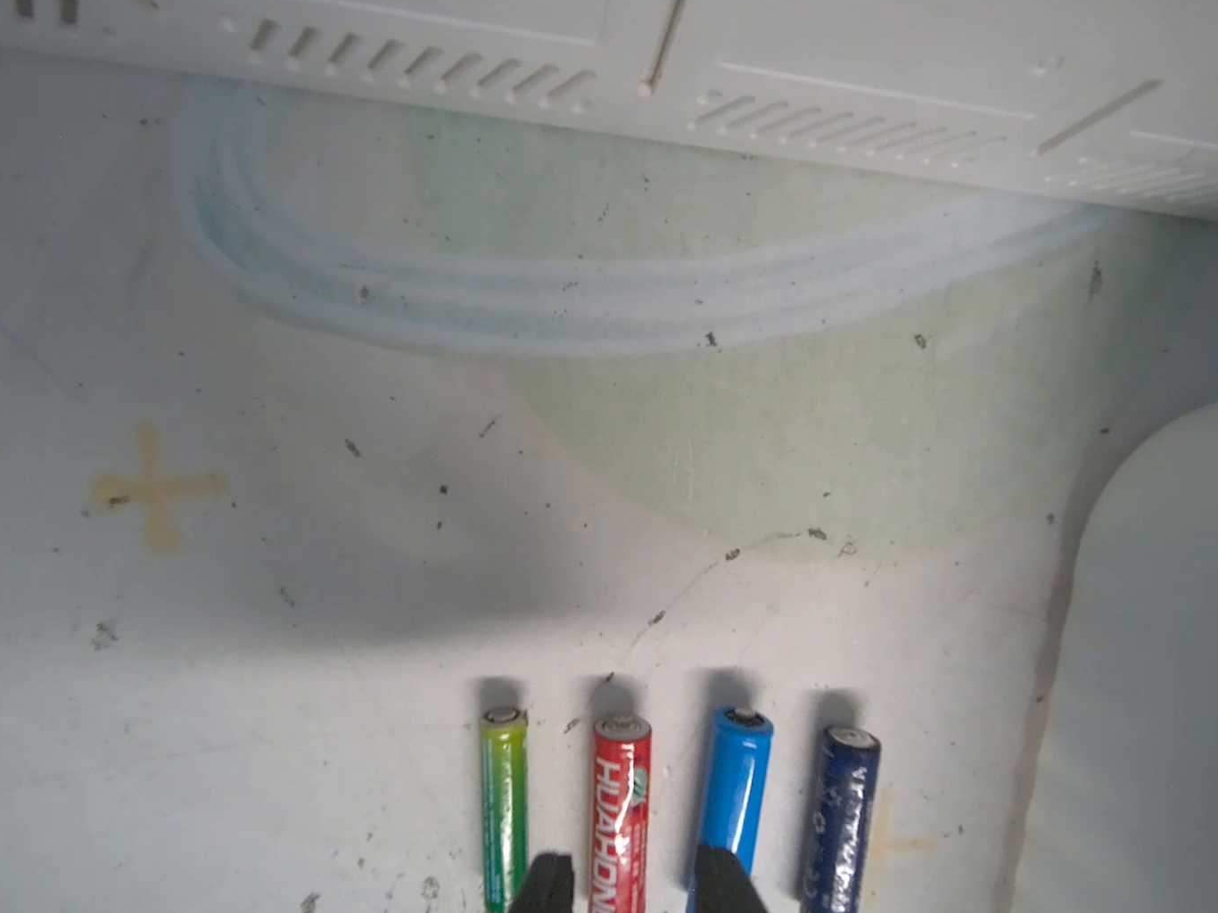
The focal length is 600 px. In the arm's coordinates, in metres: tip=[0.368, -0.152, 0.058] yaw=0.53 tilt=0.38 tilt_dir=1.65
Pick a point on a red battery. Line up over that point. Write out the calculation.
Red battery: pixel (619, 732)
Going straight down, the gripper lands at: (607, 739)
Gap right in the image ≈ 0.003 m
Gap up in the image ≈ 0.001 m
Image right, in the arm's axes = (cos(yaw), sin(yaw)) = (cos(0.53), sin(0.53)) = (0.863, 0.506)
Image up, in the arm's axes = (-sin(yaw), cos(yaw)) = (-0.506, 0.863)
Move = gap right * image right + gap up * image up = 0.003 * (0.863, 0.506) + 0.001 * (-0.506, 0.863) = (0.002, 0.002) m
New position = tip + move = (0.368, -0.152) + (0.002, 0.002) = (0.370, -0.150) m
Length of the move = sqrt(0.002^2 + 0.002^2) = 0.003 m
Lined up before moving (within 0.02 m)? 0.003 < 0.02, so yes
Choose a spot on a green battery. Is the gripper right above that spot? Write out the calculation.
Green battery: pixel (506, 720)
Going straight down, the gripper lands at: (607, 739)
Gap right in the image ≈ -0.022 m
Gap up in the image ≈ 0.004 m
Image right, in the arm's axes = (cos(yaw), sin(yaw)) = (cos(0.53), sin(0.53)) = (0.863, 0.506)
Image up, in the arm's axes = (-sin(yaw), cos(yaw)) = (-0.506, 0.863)
Move = gap right * image right + gap up * image up = -0.022 * (0.863, 0.506) + 0.004 * (-0.506, 0.863) = (-0.021, -0.008) m
New position = tip + move = (0.368, -0.152) + (-0.021, -0.008) = (0.347, -0.160) m
Length of the move = sqrt((-0.021)^2 + (-0.008)^2) = 0.022 m
Lined up (within 0.02 m)? 0.022 >= 0.02, so no
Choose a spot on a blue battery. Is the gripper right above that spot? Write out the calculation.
Blue battery: pixel (833, 876)
Going straight down, the gripper lands at: (607, 739)
Gap right in the image ≈ 0.053 m
Gap up in the image ≈ -0.037 m
Image right, in the arm's axes = (cos(yaw), sin(yaw)) = (cos(0.53), sin(0.53)) = (0.863, 0.506)
Image up, in the arm's axes = (-sin(yaw), cos(yaw)) = (-0.506, 0.863)
Move = gap right * image right + gap up * image up = 0.053 * (0.863, 0.506) + (-0.037) * (-0.506, 0.863) = (0.064, -0.005) m
New position = tip + move = (0.368, -0.152) + (0.064, -0.005) = (0.432, -0.157) m
Length of the move = sqrt(0.064^2 + (-0.005)^2) = 0.064 m
Lined up (within 0.02 m)? 0.064 >= 0.02, so no
